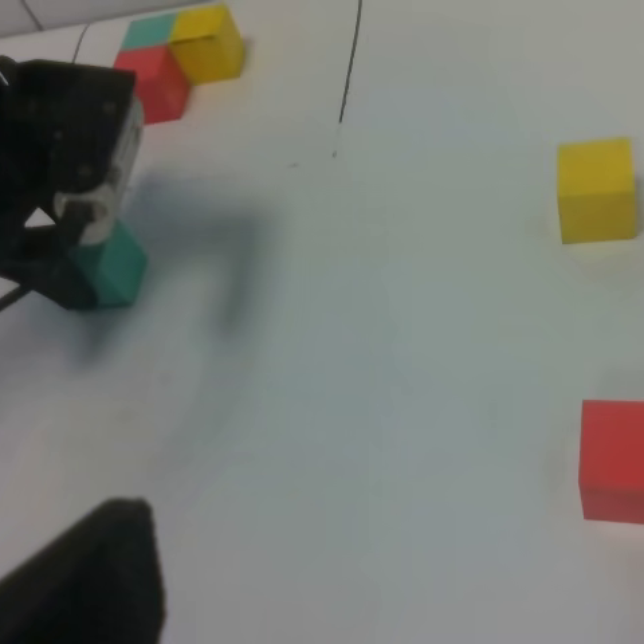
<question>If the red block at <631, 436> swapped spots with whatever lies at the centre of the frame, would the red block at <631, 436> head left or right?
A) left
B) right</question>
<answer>A</answer>
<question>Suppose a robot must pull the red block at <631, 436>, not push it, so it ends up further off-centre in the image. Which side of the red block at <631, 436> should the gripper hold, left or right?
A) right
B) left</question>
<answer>A</answer>
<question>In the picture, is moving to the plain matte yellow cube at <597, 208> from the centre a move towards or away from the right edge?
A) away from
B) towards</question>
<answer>B</answer>
